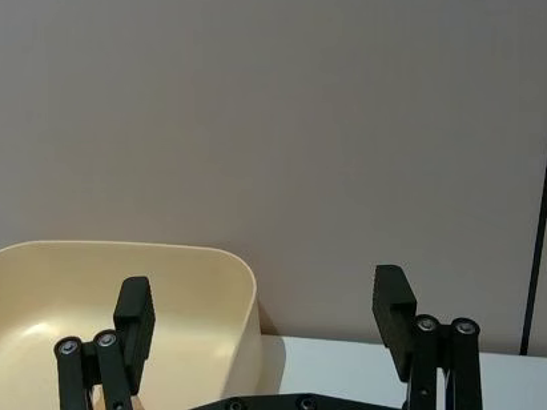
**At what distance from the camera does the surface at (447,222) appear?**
13.6 inches.

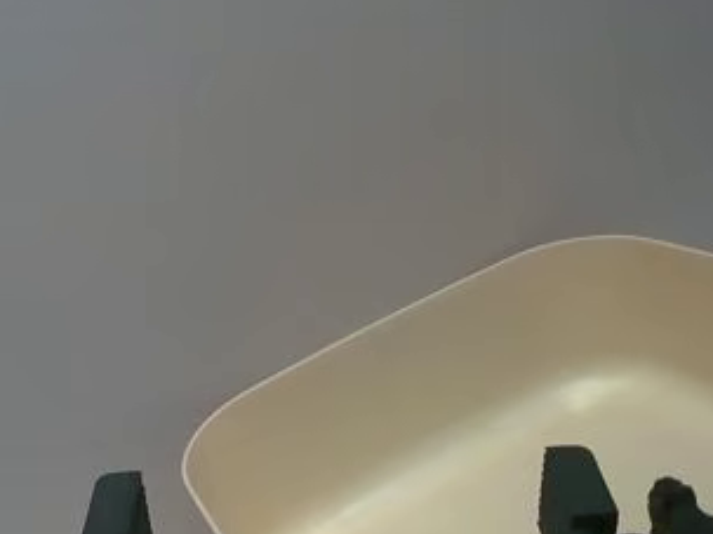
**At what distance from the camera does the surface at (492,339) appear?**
17.6 inches.

